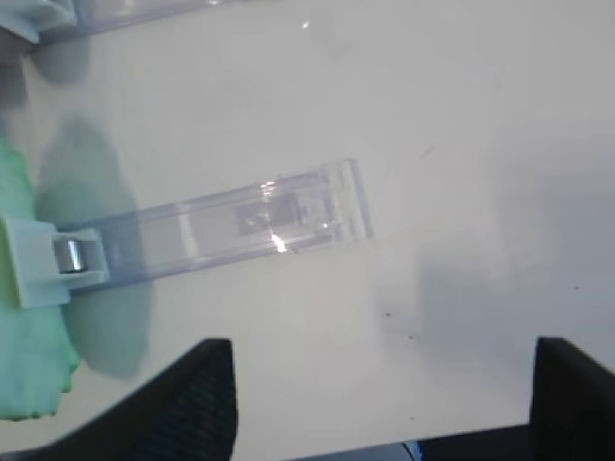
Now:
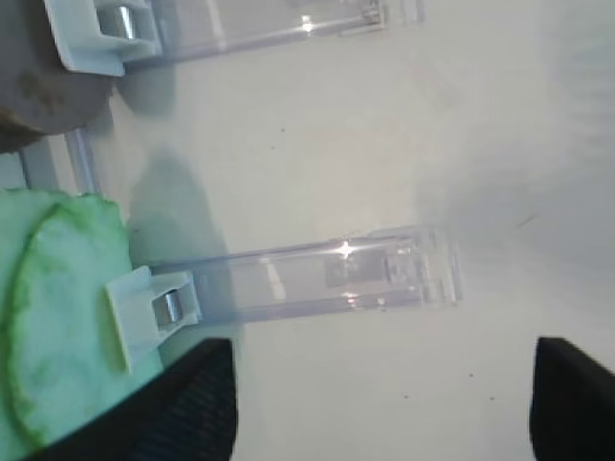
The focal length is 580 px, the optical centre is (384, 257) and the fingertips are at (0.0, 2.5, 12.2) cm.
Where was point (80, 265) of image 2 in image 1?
out of view
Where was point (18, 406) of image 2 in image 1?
out of view
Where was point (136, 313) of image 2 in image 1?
[34, 253]
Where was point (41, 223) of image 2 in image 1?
out of view
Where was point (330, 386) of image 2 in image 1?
[244, 341]
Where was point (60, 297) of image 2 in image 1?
out of view
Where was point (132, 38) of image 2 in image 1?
[48, 2]
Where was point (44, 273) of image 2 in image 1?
out of view
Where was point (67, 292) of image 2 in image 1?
out of view
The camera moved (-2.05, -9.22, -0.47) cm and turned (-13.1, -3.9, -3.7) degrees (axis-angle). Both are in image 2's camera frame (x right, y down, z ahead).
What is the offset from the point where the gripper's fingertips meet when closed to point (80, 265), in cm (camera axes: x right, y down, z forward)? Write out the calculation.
Match in image 1: out of view, so can't triangulate
Estimated depth ~ 22.7 cm
Right of the camera = (x - centre x) * depth / focal length = (80 - 384) * 22.7 / 580 = -11.9 cm
Down from the camera = (y - centre y) * depth / focal length = (265 - 257) * 22.7 / 580 = 0.3 cm
From the fingertips = (right, down, depth) - fingertips = (-11.9, 0.3, 22.7) - (0.0, 2.5, 12.2) = (-11.9, -2.2, 10.5) cm
Between the fingers? no
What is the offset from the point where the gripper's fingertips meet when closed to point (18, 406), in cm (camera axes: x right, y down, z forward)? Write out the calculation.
Match in image 1: out of view, so can't triangulate
Estimated depth ~ 19.0 cm
Right of the camera = (x - centre x) * depth / focal length = (18 - 384) * 19.0 / 580 = -12.0 cm
Down from the camera = (y - centre y) * depth / focal length = (406 - 257) * 19.0 / 580 = 4.9 cm
From the fingertips = (right, down, depth) - fingertips = (-12.0, 4.9, 19.0) - (0.0, 2.5, 12.2) = (-12.0, 2.4, 6.8) cm
Between the fingers? no
